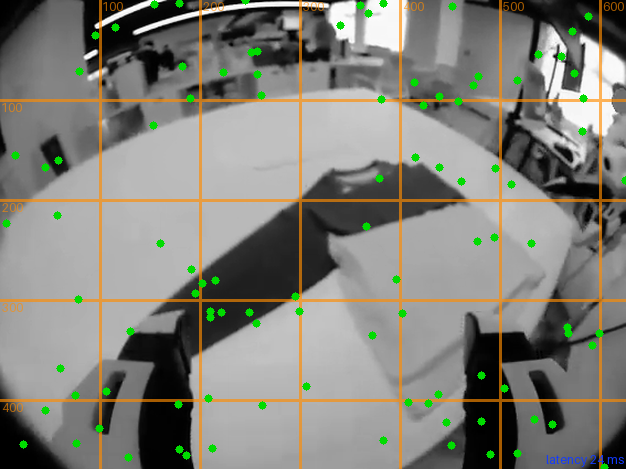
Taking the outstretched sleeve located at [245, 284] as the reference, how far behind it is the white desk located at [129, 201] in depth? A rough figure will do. ~131mm
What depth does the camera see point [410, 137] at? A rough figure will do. ~639mm
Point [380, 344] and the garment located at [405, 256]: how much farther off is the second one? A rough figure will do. ~85mm
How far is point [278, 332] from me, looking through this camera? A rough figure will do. ~265mm
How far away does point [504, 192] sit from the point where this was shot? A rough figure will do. ~455mm
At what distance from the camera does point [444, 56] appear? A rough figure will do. ~2732mm
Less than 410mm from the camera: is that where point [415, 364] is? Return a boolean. True
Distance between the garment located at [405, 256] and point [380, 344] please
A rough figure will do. ~143mm
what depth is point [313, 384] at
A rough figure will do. ~222mm
